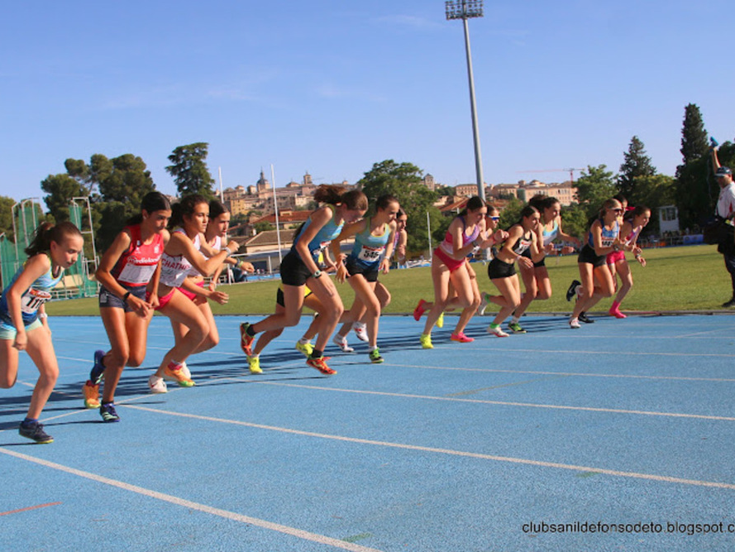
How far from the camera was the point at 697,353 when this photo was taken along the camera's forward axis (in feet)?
25.9

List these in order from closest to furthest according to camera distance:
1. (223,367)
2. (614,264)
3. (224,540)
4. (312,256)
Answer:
1. (224,540)
2. (312,256)
3. (223,367)
4. (614,264)

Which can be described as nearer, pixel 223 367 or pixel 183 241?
pixel 183 241

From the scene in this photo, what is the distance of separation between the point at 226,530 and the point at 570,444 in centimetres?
219

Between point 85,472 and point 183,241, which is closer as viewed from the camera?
point 85,472

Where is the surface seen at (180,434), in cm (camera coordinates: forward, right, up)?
(588, -143, -121)

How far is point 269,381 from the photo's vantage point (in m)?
8.38

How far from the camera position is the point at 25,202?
48.5 m

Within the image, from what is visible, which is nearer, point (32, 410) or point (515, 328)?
point (32, 410)

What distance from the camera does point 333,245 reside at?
9160 mm

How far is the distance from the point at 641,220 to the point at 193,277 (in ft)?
24.1

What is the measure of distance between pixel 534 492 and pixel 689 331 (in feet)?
22.0

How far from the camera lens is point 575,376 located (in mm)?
7094

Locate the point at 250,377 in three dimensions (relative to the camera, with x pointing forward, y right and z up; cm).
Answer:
(874, -133, -116)

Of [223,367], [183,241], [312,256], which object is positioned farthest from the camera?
[223,367]

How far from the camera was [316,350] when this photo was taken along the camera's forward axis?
8385mm

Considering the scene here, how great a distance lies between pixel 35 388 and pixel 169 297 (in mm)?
1823

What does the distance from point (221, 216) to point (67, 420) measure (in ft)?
8.54

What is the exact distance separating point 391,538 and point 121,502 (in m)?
1.69

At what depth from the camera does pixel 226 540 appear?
347 centimetres

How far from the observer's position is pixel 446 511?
3.62 metres

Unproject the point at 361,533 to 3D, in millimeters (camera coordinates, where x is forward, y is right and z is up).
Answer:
(3414, -26, -1143)

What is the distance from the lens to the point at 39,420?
695 centimetres
